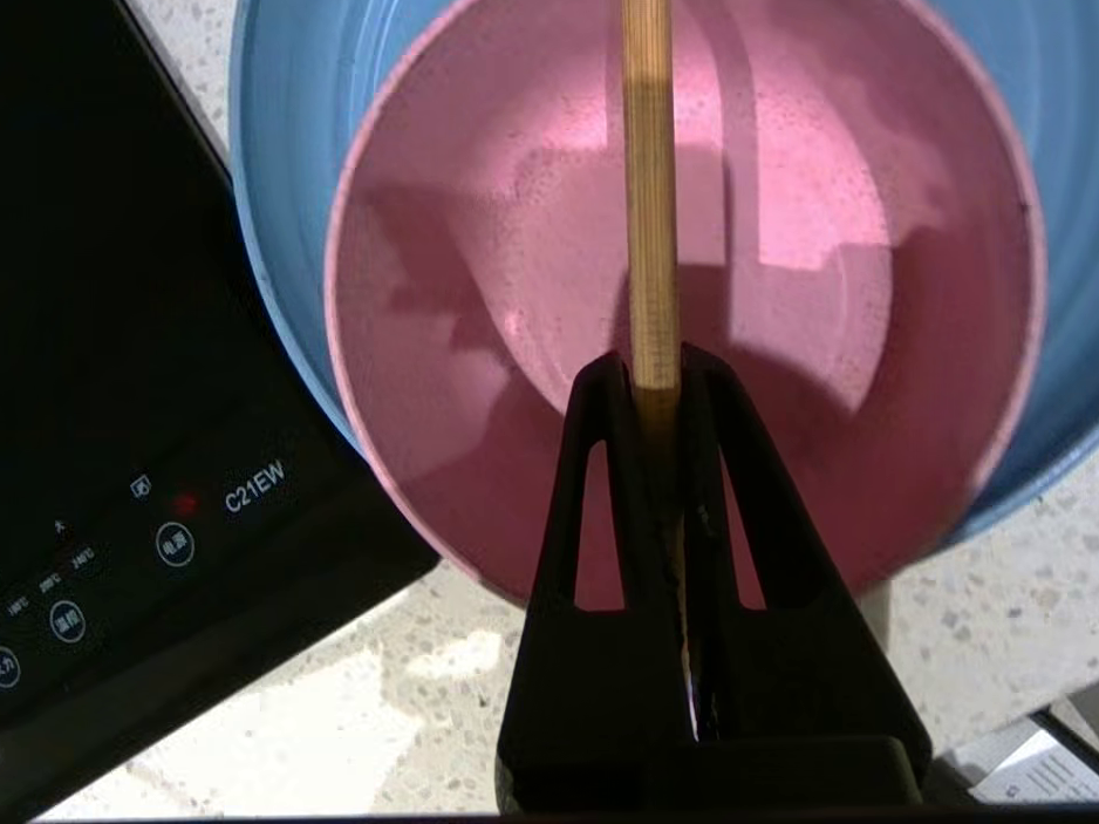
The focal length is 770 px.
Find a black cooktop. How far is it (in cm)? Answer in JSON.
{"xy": [59, 333], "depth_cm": 21.4}
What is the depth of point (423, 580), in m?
0.20
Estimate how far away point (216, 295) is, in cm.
20.0
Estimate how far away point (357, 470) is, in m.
0.19
